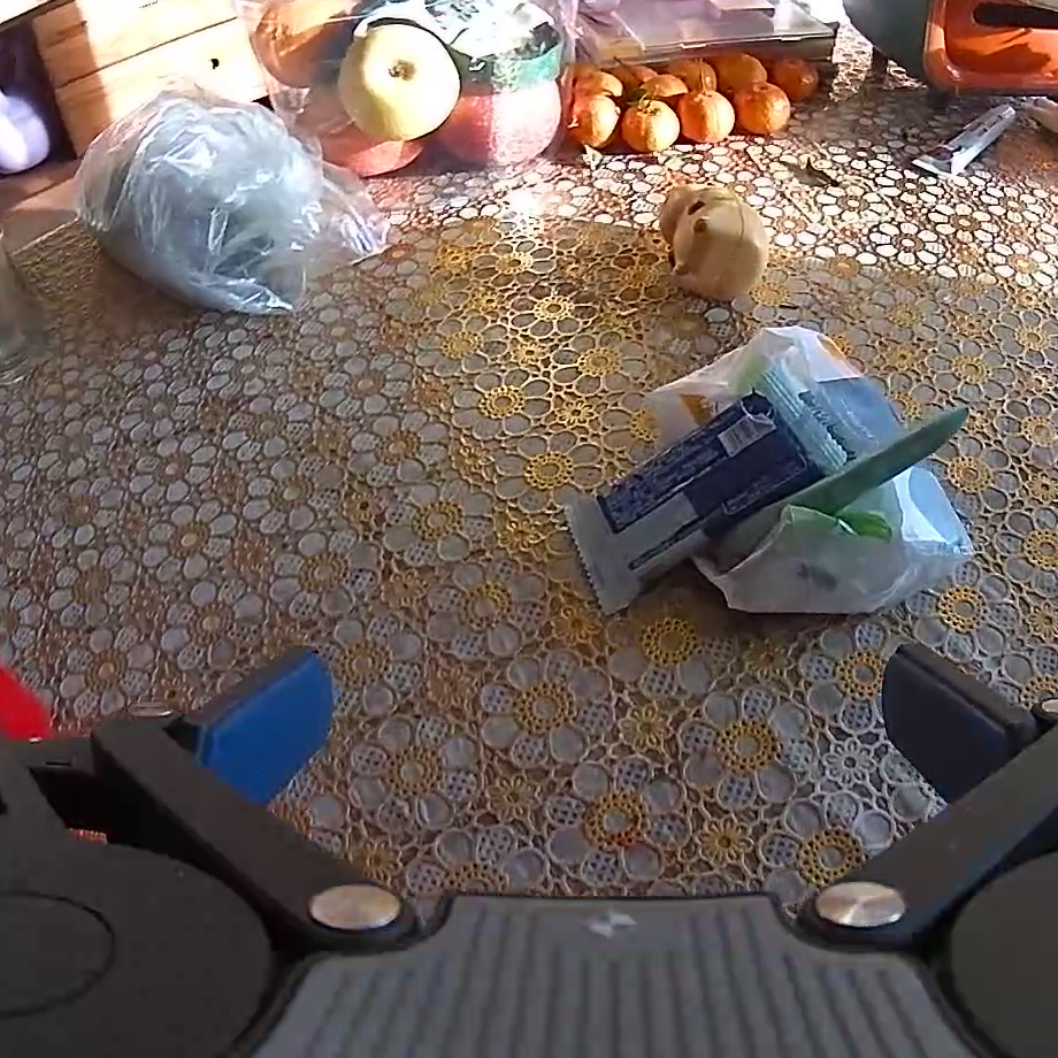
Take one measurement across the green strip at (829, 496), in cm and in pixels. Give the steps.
Physical span ≈ 9.6 cm
Opposite edges: (717, 559), (962, 423)
Span in pixels = √((962 − 717)² + (559 − 423)²) = 280 px
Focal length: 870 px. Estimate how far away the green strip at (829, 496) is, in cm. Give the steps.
Distance from the camera = focal length × physical span ÷ span in pixels = 870 × 9.6 ÷ 280 = 29.8 cm
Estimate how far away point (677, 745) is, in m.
0.267
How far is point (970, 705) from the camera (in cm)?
11.2
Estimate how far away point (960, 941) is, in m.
0.053
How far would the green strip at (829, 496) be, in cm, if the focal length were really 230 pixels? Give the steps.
Distance from the camera = focal length × physical span ÷ span in pixels = 230 × 9.6 ÷ 280 = 7.9 cm
